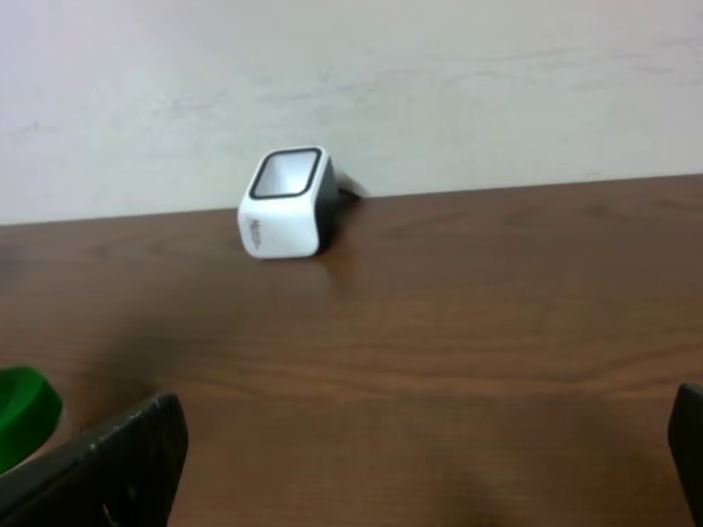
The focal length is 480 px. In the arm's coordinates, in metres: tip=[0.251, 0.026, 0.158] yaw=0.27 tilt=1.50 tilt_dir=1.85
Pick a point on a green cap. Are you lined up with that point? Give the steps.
Green cap: at (6, 403)
Where the gripper would land, going straight down: below the picture
Gap right in the picture ≈ -0.240 m
Gap up in the picture ≈ 0.119 m
Picture right, in the arm's axes = (cos(yaw), sin(yaw)) = (cos(0.27), sin(0.27)) = (0.964, 0.267)
Picture up, in the arm's axes = (-sin(yaw), cos(yaw)) = (-0.267, 0.964)
Move = gap right * picture right + gap up * picture up = -0.240 * (0.964, 0.267) + 0.119 * (-0.267, 0.964) = (-0.263, 0.051) m
Target = tip + move = (0.251, 0.026) + (-0.263, 0.051) = (-0.012, 0.077) m
Distance to move = sqrt((-0.263)^2 + 0.051^2) = 0.268 m
Lined up (within 0.02 m)? 0.268 >= 0.02, so no
